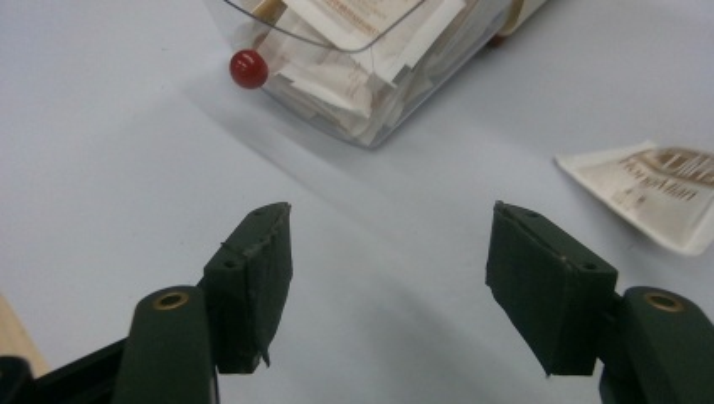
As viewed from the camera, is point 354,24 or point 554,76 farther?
point 554,76

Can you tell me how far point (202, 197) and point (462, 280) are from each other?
0.12m

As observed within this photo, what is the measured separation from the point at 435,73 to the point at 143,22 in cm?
20.5

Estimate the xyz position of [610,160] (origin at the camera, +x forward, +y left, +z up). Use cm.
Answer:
(17.2, -12.0, 1.9)

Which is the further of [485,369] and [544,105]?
[544,105]

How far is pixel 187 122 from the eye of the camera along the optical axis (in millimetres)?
191

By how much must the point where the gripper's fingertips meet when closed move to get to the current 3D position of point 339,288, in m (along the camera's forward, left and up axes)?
(0.028, 0.015, -0.027)

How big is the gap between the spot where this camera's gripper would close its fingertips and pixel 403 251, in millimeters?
40

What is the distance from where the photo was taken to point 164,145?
182 millimetres

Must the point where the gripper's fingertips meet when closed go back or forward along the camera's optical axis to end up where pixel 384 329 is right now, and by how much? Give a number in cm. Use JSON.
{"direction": "forward", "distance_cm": 1.9}

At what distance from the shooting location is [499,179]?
0.17m

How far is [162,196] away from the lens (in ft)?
0.54

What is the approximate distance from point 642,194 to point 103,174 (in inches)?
9.38

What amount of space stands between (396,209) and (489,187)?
0.144 feet

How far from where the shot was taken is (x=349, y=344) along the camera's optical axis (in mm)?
129

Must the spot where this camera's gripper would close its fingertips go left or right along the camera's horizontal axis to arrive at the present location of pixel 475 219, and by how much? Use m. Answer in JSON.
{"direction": "right", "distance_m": 0.042}

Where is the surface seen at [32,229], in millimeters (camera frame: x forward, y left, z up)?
(156, 139, -12)

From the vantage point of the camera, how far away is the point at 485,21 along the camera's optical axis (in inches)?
7.09

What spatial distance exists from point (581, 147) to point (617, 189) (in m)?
0.03

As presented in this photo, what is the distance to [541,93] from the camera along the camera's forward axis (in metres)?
0.20

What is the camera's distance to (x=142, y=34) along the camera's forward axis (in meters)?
0.24

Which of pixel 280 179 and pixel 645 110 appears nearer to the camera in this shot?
pixel 280 179

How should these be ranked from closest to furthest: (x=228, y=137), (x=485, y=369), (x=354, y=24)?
(x=485, y=369)
(x=354, y=24)
(x=228, y=137)

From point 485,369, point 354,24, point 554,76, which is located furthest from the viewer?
point 554,76

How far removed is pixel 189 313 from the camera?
2.41 inches

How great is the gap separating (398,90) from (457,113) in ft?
0.15

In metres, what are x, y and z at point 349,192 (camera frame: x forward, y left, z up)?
(0.164, 0.003, 0.004)
